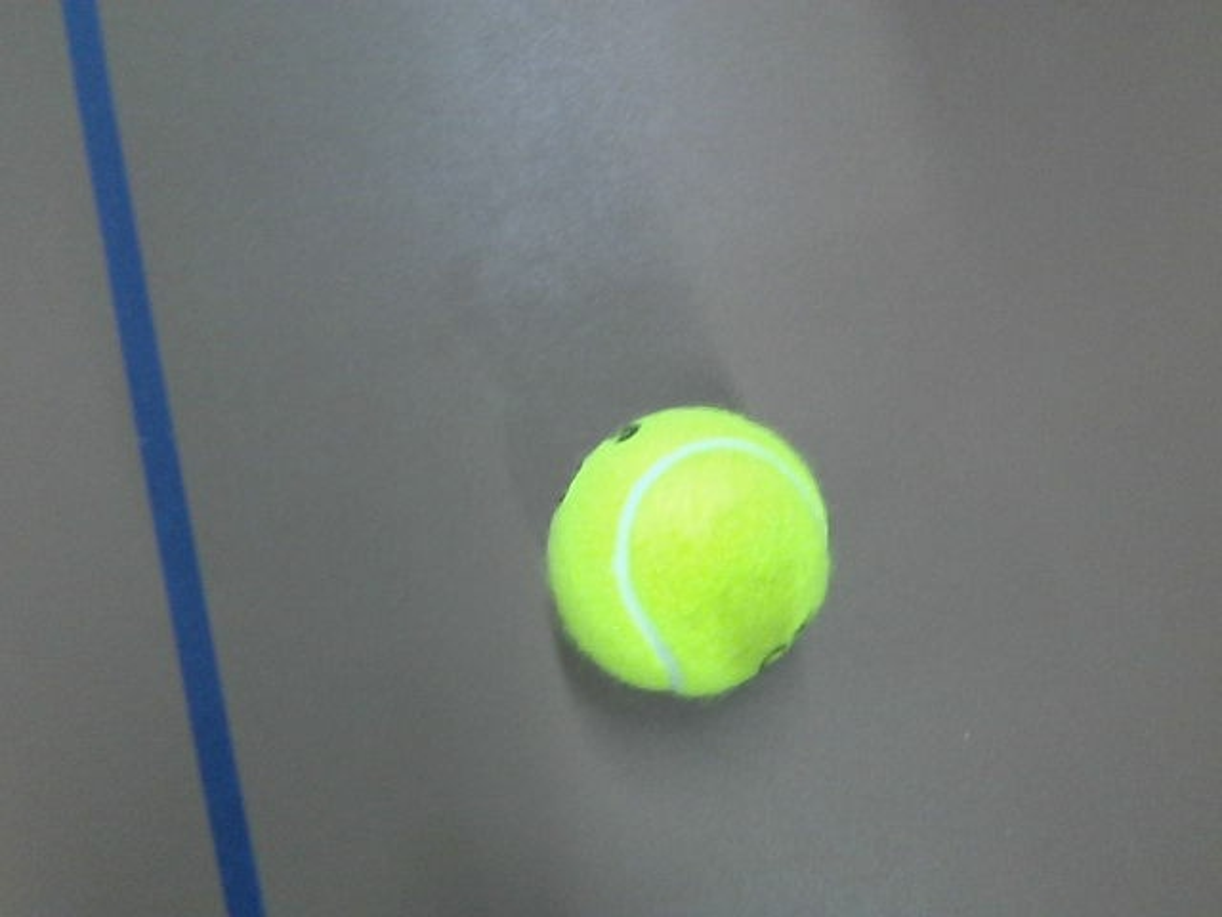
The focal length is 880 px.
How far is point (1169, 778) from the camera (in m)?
0.255
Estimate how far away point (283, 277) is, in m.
0.250
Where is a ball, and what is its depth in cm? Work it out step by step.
Pixel: (690, 562)
Edge pixels: (587, 653), (792, 448)
Size in pixels = √((792 − 587)² + (653 − 448)²) = 290 px
Real size ≈ 6.7 cm
Distance = focal length × real size ÷ size in pixels = 880 × 6.7 ÷ 290 = 20.3 cm
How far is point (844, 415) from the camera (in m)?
0.256
